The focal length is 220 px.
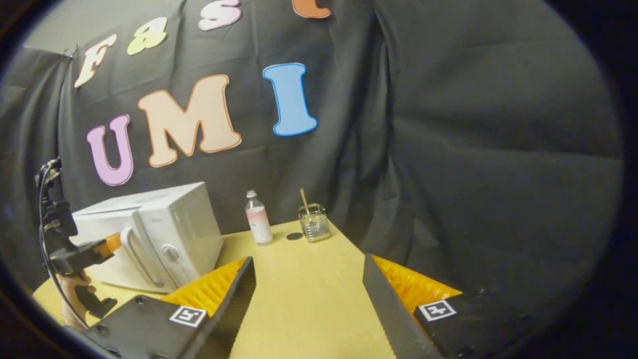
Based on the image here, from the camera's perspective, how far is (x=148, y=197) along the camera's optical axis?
17.67 inches

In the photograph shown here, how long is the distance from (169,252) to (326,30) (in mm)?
1014

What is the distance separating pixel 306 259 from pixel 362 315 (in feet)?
0.86

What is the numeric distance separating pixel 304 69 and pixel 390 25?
46.4 centimetres

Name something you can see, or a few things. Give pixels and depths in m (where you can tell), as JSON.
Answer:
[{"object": "small bottle", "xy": [257, 217], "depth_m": 0.648}, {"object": "glass jar", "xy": [313, 223]}, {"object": "bare table", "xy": [305, 325], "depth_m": 0.286}]

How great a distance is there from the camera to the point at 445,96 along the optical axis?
57.2 centimetres

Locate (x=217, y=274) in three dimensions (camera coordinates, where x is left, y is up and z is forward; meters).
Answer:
(0.063, -0.069, 0.113)

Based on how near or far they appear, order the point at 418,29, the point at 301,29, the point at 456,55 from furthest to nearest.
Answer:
the point at 301,29 → the point at 418,29 → the point at 456,55

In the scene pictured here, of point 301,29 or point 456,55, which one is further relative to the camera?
point 301,29

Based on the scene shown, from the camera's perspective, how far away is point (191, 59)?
58.7cm

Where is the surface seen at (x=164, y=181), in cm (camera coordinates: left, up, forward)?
(56.6, -1.3, 65.0)

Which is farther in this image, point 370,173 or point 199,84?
point 370,173

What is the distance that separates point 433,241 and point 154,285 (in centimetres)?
96.2

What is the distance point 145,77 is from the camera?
54.0 cm

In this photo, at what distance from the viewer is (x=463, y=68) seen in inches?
18.40

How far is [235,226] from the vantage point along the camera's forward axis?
773 mm

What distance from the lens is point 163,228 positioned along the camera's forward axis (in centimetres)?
34.8

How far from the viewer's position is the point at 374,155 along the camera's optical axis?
859 millimetres
